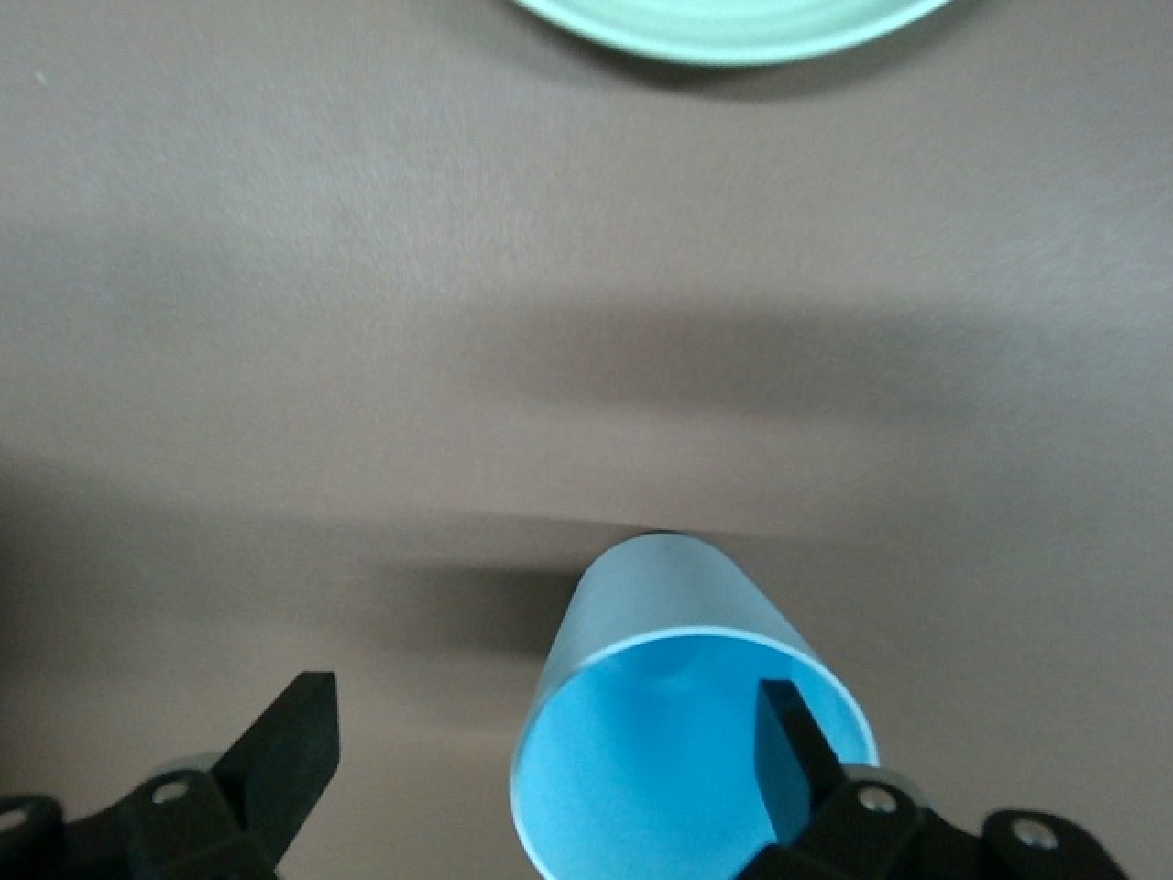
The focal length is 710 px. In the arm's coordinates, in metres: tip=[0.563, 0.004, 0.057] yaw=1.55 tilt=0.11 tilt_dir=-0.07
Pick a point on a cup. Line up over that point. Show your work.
Cup: at (633, 783)
Spot straight below the gripper: (560, 604)
Error right in the image ≈ 0.021 m
Error up in the image ≈ -0.034 m
Image right, in the arm's axes = (cos(yaw), sin(yaw)) = (cos(1.55), sin(1.55)) = (0.021, 1.000)
Image up, in the arm's axes = (-sin(yaw), cos(yaw)) = (-1.000, 0.021)
Move = error right × image right + error up × image up = 0.021 × (0.021, 1.000) + (-0.034) × (-1.000, 0.021) = (0.034, 0.020) m
Goal = tip + move = (0.563, 0.004) + (0.034, 0.020) = (0.597, 0.024) m
Length of the move = √(0.034² + 0.020²) = 0.039 m
Lined up to begin with (within 0.02 m)? 0.039 ≥ 0.02, so no
